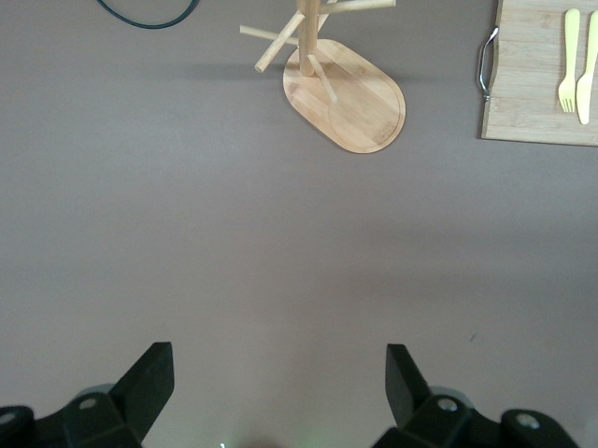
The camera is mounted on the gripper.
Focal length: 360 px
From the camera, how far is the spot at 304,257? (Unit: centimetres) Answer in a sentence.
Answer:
The spot at 304,257 appears at a camera distance of 64.6 centimetres.
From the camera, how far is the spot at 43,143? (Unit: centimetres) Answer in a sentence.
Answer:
The spot at 43,143 appears at a camera distance of 62.0 centimetres.
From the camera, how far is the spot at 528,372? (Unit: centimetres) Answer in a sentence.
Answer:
The spot at 528,372 appears at a camera distance of 67.4 centimetres.
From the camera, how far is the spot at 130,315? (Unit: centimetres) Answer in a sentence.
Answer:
The spot at 130,315 appears at a camera distance of 66.2 centimetres.
